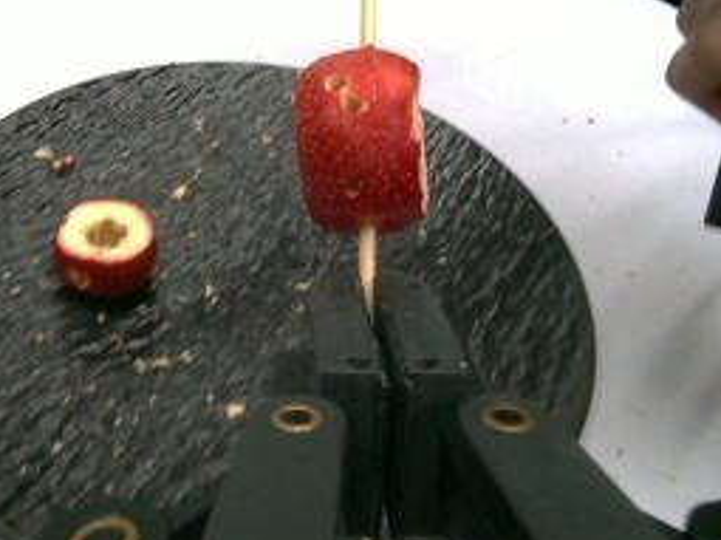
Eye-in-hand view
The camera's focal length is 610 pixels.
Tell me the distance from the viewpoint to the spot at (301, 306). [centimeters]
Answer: 19.3 cm
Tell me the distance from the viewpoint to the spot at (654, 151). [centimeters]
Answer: 31.7 cm
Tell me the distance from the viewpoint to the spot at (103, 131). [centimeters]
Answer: 21.8 cm
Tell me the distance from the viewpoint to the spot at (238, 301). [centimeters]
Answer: 18.9 cm
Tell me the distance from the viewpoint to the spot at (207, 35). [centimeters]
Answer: 31.0 cm
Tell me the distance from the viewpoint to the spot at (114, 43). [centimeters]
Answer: 28.7 cm
